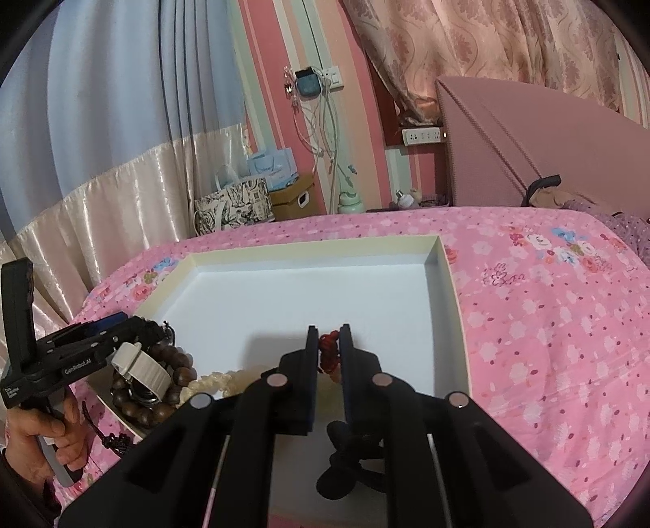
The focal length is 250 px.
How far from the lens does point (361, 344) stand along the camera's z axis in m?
0.18

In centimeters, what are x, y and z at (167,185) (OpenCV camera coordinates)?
(-40.2, -20.8, 52.4)

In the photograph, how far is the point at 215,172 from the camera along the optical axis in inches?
32.17

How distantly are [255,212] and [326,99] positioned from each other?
1.747 ft

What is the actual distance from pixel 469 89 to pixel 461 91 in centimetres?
3.7

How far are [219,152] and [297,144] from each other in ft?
1.04

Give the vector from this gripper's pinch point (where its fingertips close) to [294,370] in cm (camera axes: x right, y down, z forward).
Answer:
(-1.2, 0.1, -4.4)

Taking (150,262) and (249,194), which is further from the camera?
(249,194)

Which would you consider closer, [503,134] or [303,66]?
[503,134]

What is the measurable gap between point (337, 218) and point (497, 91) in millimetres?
822

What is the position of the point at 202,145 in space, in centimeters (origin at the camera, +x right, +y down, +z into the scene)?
(-41.1, -40.6, 69.1)

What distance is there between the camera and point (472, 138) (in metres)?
0.66

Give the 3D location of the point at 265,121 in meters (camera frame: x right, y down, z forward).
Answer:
(-0.250, -0.608, 0.900)

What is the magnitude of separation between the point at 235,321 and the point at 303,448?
15.0cm

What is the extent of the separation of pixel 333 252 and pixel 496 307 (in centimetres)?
17.3

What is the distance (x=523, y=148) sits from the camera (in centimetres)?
60.3

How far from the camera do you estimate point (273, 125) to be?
905 millimetres

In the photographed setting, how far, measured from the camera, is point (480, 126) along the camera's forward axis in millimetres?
628

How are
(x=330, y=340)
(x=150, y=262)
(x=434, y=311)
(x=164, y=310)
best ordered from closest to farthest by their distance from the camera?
(x=330, y=340) → (x=434, y=311) → (x=164, y=310) → (x=150, y=262)

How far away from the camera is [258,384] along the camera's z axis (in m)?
0.07

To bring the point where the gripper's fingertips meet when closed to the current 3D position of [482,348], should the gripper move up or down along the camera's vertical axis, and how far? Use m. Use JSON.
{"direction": "down", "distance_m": 0.023}

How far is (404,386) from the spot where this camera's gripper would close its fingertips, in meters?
0.06

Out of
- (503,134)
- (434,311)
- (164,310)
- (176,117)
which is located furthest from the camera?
(503,134)

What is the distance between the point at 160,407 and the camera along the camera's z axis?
142mm

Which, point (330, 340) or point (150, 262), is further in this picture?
point (150, 262)

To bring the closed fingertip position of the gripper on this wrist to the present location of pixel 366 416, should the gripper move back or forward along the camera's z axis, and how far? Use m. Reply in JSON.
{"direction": "back", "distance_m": 0.065}

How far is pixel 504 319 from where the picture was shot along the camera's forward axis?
0.525 feet
